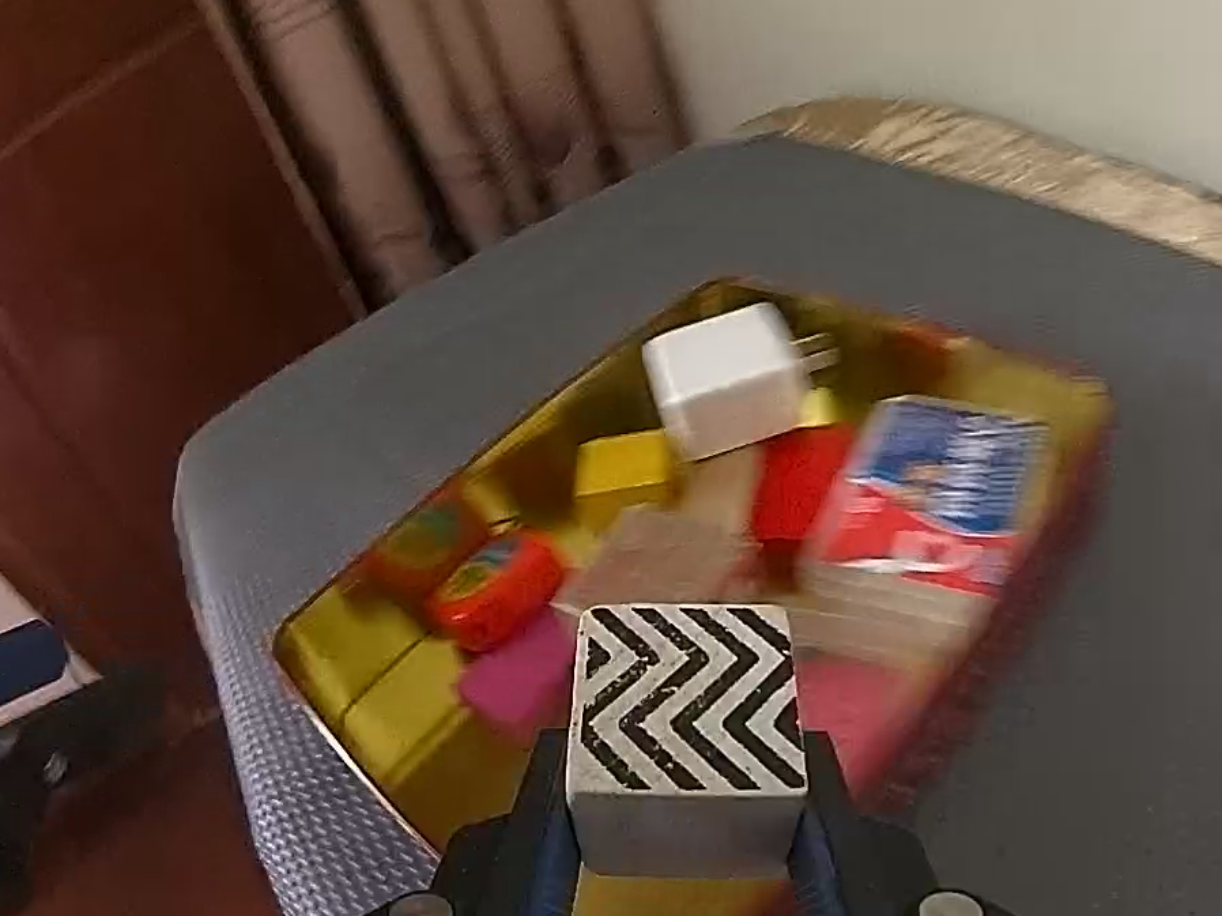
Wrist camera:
The width of the black-and-white zigzag cube is 2.9 cm.
From the lens, the black-and-white zigzag cube is about 10.7 cm away.
